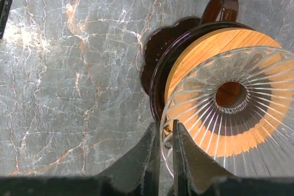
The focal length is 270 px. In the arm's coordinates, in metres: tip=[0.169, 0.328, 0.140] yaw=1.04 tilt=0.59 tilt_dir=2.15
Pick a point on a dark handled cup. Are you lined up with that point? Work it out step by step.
Dark handled cup: at (218, 8)
Going straight down, the gripper lands at: (129, 67)
Error right in the image ≈ 0.057 m
Error up in the image ≈ 0.058 m
Image right, in the arm's axes = (cos(yaw), sin(yaw)) = (cos(1.04), sin(1.04)) = (0.506, 0.862)
Image up, in the arm's axes = (-sin(yaw), cos(yaw)) = (-0.862, 0.506)
Move = error right * image right + error up * image up = 0.057 * (0.506, 0.862) + 0.058 * (-0.862, 0.506) = (-0.021, 0.078) m
New position = tip + move = (0.169, 0.328) + (-0.021, 0.078) = (0.148, 0.406) m
Length of the move = sqrt((-0.021)^2 + 0.078^2) = 0.081 m
Lined up (within 0.02 m)? 0.081 >= 0.02, so no
